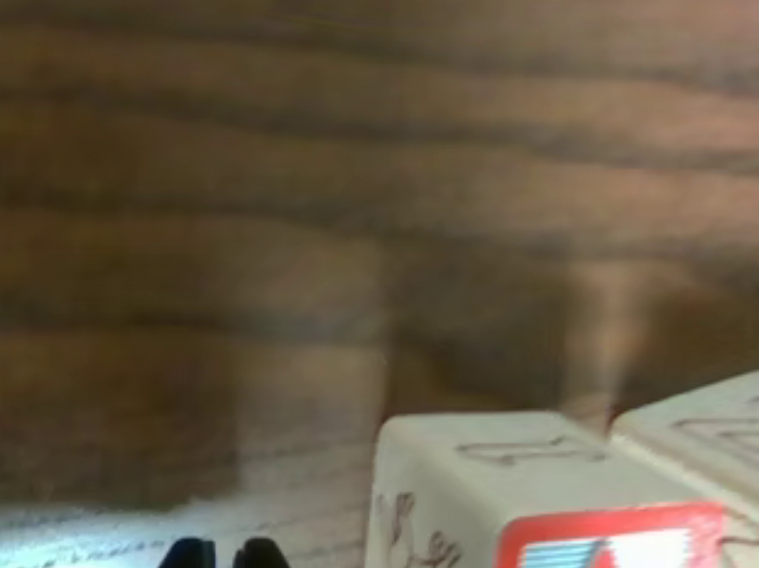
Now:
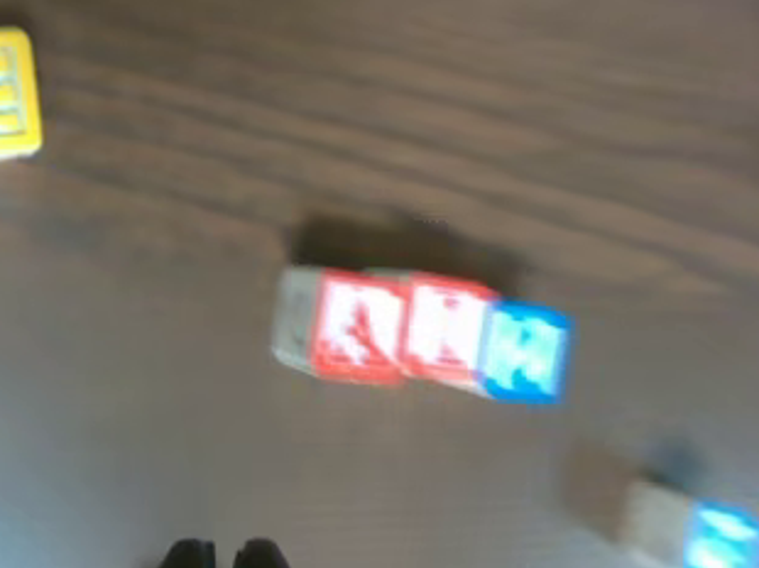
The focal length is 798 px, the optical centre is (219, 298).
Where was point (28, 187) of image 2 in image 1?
out of view
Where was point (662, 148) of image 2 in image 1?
out of view
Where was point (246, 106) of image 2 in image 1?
[314, 64]
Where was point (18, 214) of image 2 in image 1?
out of view
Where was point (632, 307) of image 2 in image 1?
out of view
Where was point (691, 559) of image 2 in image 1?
out of view
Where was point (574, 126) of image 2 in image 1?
out of view
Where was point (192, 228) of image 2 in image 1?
[212, 391]
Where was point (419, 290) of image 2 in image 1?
out of view
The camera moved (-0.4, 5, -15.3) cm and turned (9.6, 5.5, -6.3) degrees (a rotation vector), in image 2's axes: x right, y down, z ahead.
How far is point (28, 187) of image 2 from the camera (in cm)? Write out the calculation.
In image 1: out of view, so can't triangulate
Estimated depth ≈ 23.5 cm
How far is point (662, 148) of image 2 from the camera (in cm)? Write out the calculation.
In image 1: out of view, so can't triangulate
Estimated depth ≈ 31.2 cm
